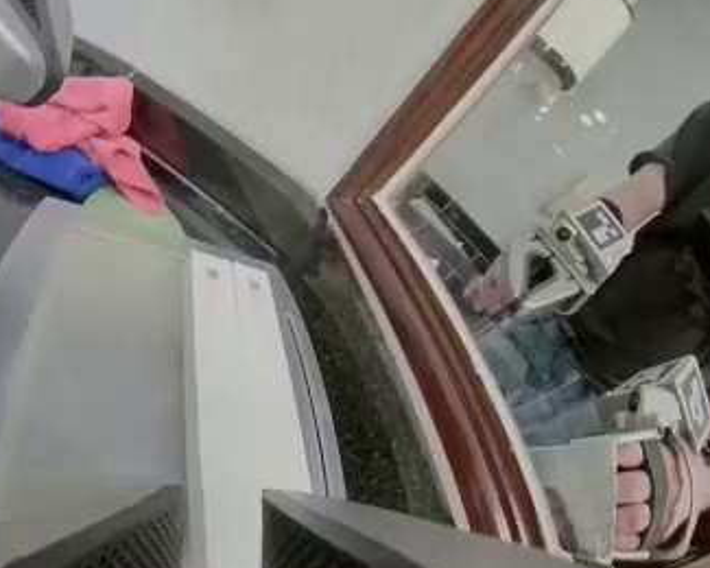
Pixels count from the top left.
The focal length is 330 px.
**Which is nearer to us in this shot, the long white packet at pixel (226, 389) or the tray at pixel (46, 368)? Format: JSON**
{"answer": "tray"}

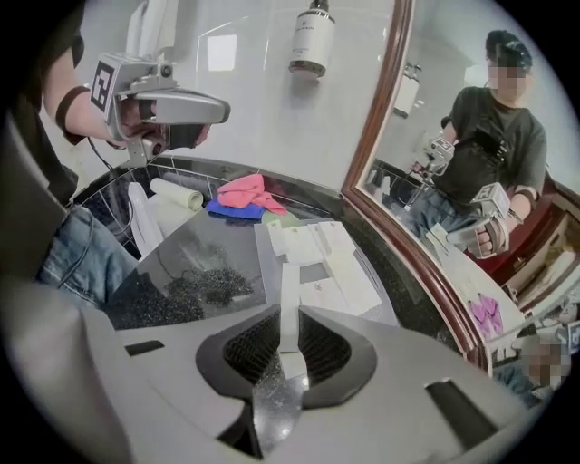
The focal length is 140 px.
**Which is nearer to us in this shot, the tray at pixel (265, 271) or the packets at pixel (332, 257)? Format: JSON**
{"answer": "tray"}

